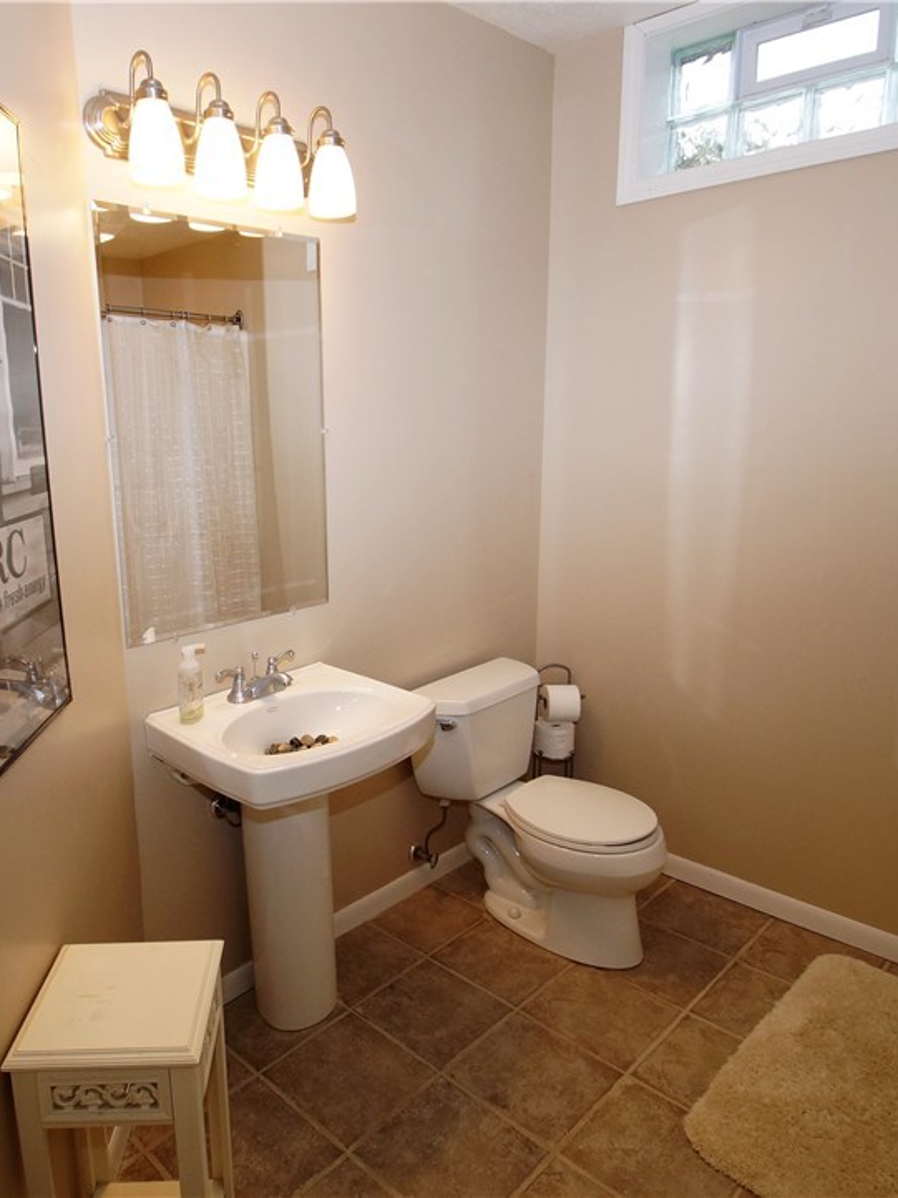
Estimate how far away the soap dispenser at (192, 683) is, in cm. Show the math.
Endpoints: (191, 644), (190, 724)
True span ≈ 17.8 cm
Span in pixels = √((191 - 190)² + (724 - 644)²) = 80 px
Focal length ≈ 750 px
Distance from the camera = focal length × true span / span in pixels = 750 × 17.8 / 80 = 166.9 cm
